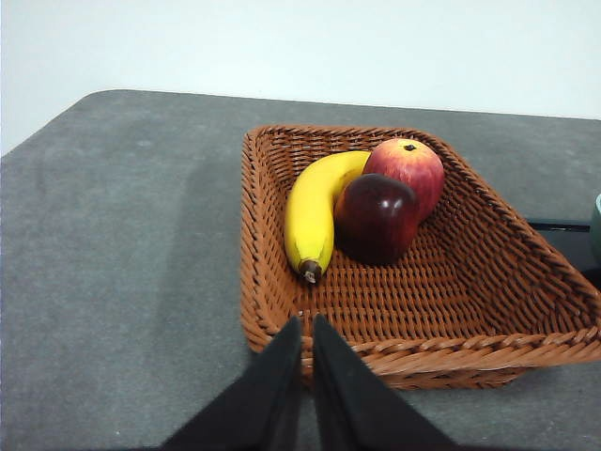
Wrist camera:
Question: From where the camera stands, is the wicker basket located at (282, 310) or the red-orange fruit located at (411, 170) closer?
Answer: wicker basket

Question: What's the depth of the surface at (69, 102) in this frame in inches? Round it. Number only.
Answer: 27

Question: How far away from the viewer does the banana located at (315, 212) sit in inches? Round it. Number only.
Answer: 12

